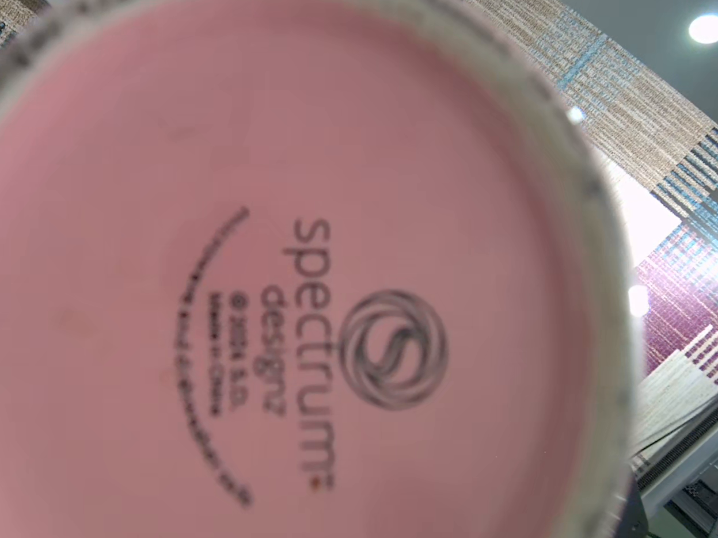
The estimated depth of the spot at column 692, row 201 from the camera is 747 mm.
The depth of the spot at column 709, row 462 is 726 mm.
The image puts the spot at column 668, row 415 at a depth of 754 mm.
